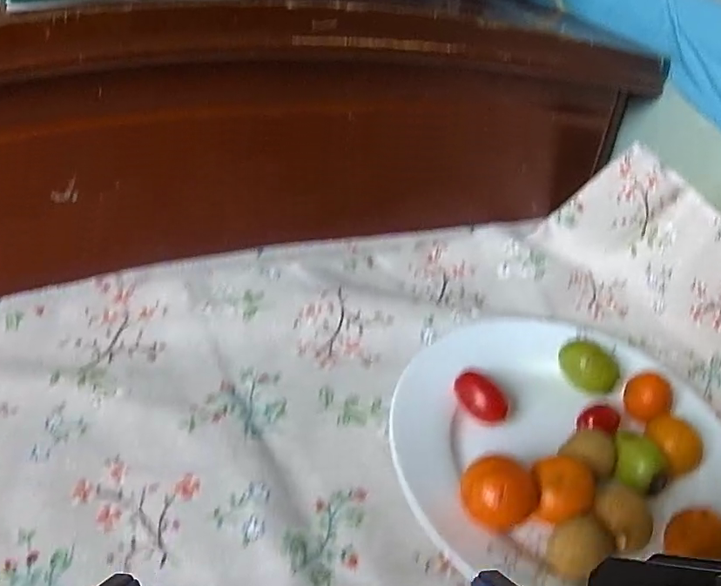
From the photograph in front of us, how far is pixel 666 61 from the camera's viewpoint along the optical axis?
16.77 inches

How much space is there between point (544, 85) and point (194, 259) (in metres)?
0.25

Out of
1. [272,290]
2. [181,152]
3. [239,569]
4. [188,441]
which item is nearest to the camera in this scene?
[239,569]

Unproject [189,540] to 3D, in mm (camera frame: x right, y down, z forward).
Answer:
(-68, 97, 238)

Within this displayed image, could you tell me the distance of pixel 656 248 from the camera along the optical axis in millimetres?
443

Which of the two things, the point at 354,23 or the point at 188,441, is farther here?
the point at 354,23

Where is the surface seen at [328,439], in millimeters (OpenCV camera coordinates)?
(-15, 68, 297)

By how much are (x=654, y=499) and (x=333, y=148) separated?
0.848ft

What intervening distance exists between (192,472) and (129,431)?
0.129ft

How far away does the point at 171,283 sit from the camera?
1.182 feet

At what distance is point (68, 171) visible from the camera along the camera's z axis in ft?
1.01

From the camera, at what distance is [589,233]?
465mm

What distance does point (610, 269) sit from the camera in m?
0.47

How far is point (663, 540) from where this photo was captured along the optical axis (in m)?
0.26

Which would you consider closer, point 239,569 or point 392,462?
point 239,569

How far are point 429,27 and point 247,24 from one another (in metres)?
0.10

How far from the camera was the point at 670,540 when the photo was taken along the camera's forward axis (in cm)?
25.3
